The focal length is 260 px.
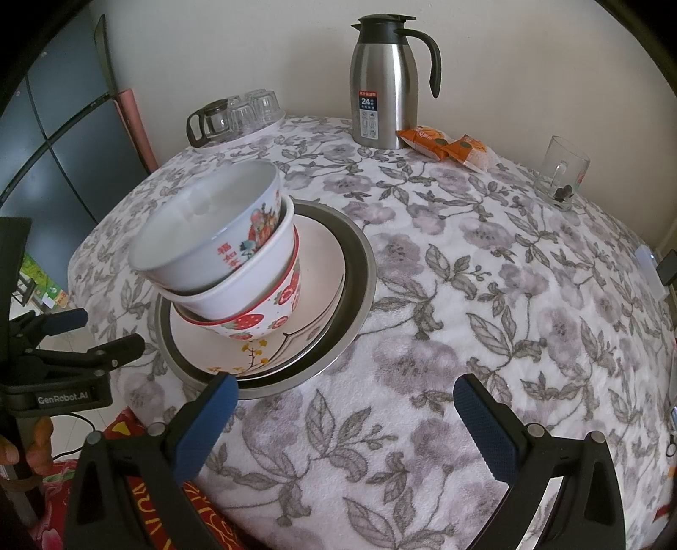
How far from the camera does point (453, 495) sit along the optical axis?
5.80 inches

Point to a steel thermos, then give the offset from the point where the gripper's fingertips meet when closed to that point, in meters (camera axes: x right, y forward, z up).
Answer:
[385, 85], offset (0.070, 0.197, 0.396)

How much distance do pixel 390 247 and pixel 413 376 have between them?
0.481 ft

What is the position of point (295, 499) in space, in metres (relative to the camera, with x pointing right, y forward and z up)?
(-0.038, 0.156, -0.158)

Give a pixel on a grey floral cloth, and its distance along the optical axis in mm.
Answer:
(487, 275), 258 mm

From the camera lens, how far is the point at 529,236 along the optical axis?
0.286 metres

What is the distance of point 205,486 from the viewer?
0.522 ft

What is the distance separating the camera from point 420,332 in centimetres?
22.9

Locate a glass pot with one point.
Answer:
[218,121]

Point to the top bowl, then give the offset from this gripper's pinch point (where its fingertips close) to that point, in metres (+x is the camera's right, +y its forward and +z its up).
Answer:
(203, 224), offset (-0.108, 0.043, 0.092)

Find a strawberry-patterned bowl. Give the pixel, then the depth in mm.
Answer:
(258, 317), 172 mm

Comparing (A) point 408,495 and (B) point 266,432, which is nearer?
(A) point 408,495

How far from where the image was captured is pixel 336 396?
204mm

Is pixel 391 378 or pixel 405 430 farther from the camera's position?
pixel 391 378

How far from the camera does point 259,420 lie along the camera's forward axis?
0.194m

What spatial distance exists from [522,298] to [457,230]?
117mm

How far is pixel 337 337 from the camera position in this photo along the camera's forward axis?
201 millimetres

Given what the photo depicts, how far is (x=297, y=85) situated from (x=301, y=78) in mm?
28

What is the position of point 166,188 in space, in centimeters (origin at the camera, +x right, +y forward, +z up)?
(-39.9, 44.6, 24.6)

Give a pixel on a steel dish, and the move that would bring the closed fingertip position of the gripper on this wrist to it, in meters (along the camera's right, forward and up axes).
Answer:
(360,271), offset (0.014, 0.105, 0.060)

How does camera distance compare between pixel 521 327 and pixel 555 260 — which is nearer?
pixel 521 327

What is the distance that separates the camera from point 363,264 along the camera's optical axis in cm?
23.6

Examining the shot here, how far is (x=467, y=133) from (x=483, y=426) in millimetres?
608
